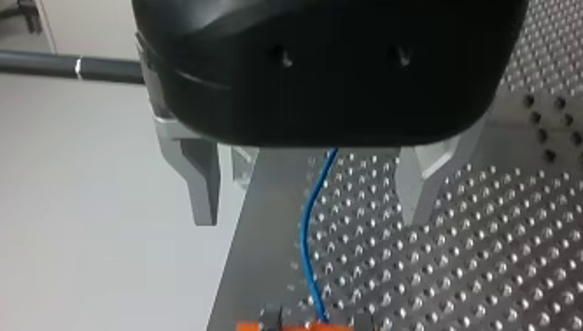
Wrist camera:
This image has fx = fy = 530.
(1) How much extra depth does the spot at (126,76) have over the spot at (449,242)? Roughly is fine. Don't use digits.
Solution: twenty-six centimetres
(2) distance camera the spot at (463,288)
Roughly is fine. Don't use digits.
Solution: thirty-six centimetres
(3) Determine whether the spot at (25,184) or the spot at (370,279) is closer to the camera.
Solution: the spot at (370,279)
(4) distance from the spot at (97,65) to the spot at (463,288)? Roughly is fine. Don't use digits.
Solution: fifty-one centimetres
